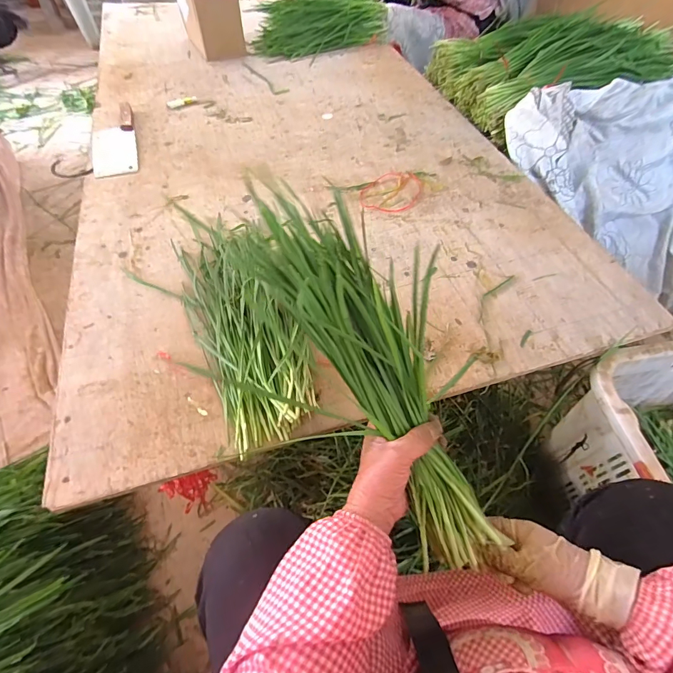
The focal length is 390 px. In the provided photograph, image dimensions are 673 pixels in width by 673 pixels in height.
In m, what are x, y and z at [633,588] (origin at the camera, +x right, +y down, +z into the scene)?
(0.254, 0.214, 0.326)

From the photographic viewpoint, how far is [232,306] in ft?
1.94

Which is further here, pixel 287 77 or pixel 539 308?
pixel 287 77

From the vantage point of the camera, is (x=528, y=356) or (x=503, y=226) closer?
(x=528, y=356)

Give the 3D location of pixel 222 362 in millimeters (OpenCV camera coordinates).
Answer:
(-157, 36, 544)

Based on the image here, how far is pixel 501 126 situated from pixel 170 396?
903mm

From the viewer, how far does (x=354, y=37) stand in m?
1.23

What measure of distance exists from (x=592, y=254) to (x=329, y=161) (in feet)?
1.87

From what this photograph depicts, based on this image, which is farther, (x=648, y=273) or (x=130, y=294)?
(x=648, y=273)

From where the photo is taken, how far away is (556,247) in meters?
0.70

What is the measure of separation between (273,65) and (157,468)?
3.887 feet

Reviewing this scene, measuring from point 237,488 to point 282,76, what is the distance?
3.644 ft

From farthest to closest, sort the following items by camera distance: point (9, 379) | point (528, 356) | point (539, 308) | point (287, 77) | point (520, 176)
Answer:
point (287, 77)
point (9, 379)
point (520, 176)
point (539, 308)
point (528, 356)

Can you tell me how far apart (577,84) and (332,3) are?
2.754 feet

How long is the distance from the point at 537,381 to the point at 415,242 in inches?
21.47

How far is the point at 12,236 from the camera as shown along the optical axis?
4.147 feet

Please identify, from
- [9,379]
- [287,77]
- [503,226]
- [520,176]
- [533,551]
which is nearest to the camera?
[533,551]

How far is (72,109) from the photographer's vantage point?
179.2 centimetres

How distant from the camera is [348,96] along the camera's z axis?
1057 millimetres

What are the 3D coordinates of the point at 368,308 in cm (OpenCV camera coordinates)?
(3.1, -2.7, 37.3)

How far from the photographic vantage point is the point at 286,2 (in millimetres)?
1305

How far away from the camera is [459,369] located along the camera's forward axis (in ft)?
1.82

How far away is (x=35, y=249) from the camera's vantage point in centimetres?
125.5
